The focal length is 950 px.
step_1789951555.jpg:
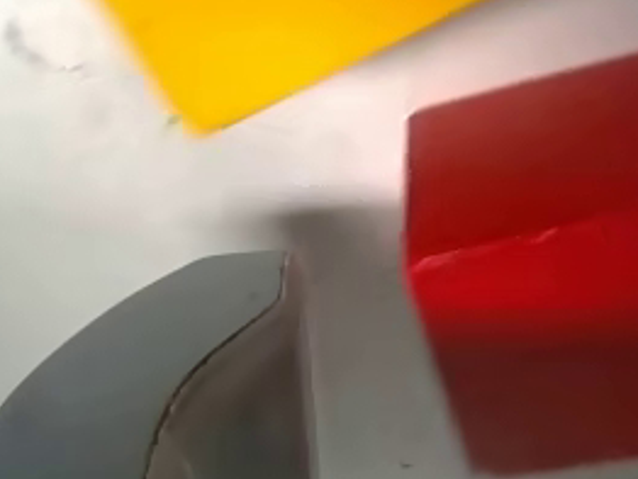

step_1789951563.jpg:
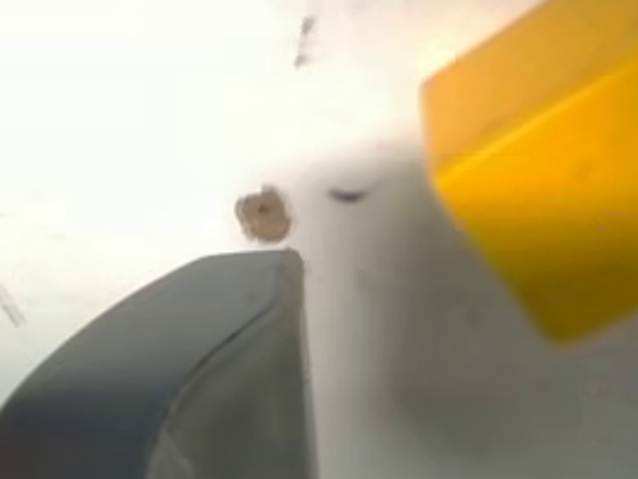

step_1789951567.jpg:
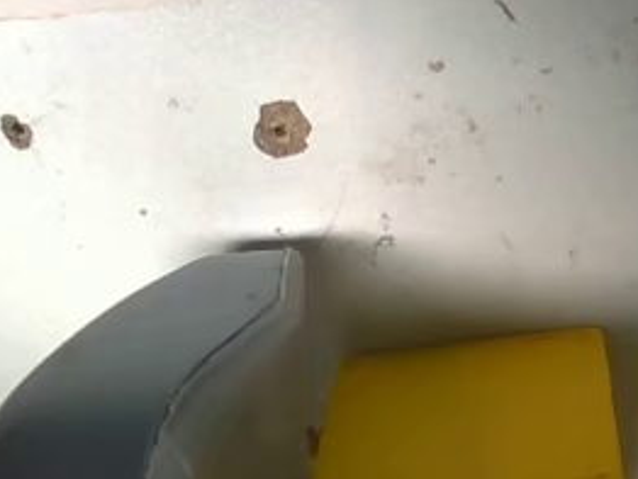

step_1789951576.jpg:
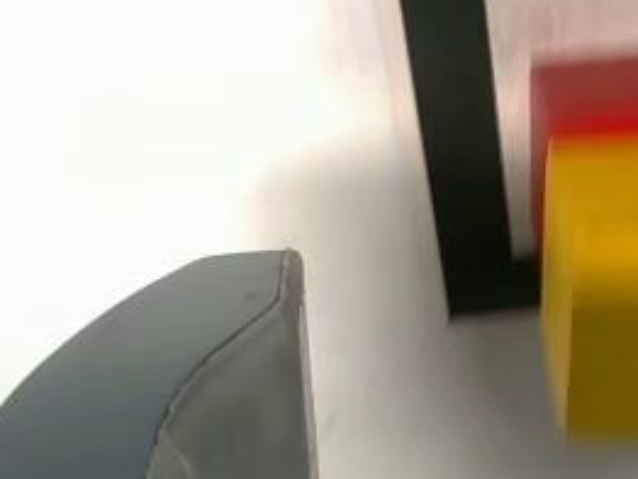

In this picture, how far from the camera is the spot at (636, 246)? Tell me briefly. The spot at (636, 246) is at a depth of 15.1 centimetres.
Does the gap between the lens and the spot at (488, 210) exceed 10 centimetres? yes
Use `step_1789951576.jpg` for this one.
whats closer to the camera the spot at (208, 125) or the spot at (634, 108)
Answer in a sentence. For the spot at (208, 125) versus the spot at (634, 108), closer to the camera is the spot at (634, 108).
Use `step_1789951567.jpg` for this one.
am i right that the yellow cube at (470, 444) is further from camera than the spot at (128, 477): yes
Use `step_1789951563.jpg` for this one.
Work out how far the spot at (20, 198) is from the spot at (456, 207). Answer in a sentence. As the crow flies, the spot at (20, 198) to the spot at (456, 207) is 9.7 centimetres.
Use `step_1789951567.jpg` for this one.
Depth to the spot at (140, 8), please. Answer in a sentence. Seen from the camera, the spot at (140, 8) lies at a depth of 12.6 centimetres.
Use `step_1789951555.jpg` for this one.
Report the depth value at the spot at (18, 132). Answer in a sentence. Measured from the camera, the spot at (18, 132) is 15.2 centimetres away.
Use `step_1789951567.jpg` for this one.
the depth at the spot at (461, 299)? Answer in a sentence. Relative to the camera, the spot at (461, 299) sits at a depth of 14.2 centimetres.
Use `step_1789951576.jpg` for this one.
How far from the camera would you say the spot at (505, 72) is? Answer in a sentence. The distance from the camera to the spot at (505, 72) is 21.9 centimetres.
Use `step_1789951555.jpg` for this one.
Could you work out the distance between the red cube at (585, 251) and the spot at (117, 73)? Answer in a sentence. From the red cube at (585, 251) to the spot at (117, 73) it is 7.5 centimetres.
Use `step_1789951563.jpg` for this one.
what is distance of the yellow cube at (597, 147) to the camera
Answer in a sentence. Looking through the camera, the yellow cube at (597, 147) is about 14.2 centimetres away.
